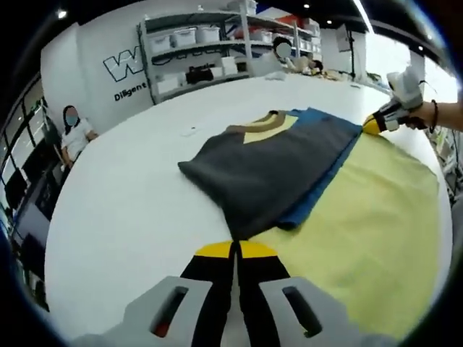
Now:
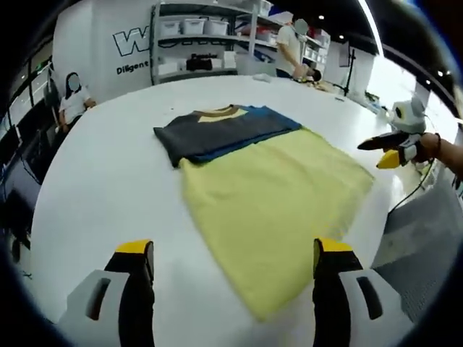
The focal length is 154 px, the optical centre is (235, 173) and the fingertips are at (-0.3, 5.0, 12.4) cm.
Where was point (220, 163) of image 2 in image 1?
[321, 213]
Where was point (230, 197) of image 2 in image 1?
[358, 276]
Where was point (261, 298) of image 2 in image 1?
out of view
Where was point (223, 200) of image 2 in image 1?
[356, 286]
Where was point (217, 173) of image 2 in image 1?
[327, 237]
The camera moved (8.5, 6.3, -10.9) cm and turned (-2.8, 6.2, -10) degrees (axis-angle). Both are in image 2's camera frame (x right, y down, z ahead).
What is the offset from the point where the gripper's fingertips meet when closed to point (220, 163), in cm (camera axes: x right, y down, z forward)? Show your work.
Same point in image 1: (321, 213)
Lens distortion: too large to triangulate
Estimated depth ≈ 24.2 cm
Right of the camera = (x - centre x) * depth / focal length = (220 - 235) * 24.2 / 154 = -2.4 cm
Down from the camera = (y - centre y) * depth / focal length = (163 - 173) * 24.2 / 154 = -1.6 cm
Offset = (right, down, depth) - fingertips = (-2.4, -1.6, 24.2) - (-0.3, 5.0, 12.4) = (-2.1, -6.6, 11.8) cm
Between the fingers? no
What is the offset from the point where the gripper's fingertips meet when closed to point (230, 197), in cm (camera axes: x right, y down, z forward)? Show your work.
Same point in image 1: (358, 276)
Lens distortion: too large to triangulate
Estimated depth ≈ 19.3 cm
Right of the camera = (x - centre x) * depth / focal length = (230 - 235) * 19.3 / 154 = -0.6 cm
Down from the camera = (y - centre y) * depth / focal length = (197 - 173) * 19.3 / 154 = 3.0 cm
Offset = (right, down, depth) - fingertips = (-0.6, 3.0, 19.3) - (-0.3, 5.0, 12.4) = (-0.3, -2.0, 6.9) cm
Between the fingers? no
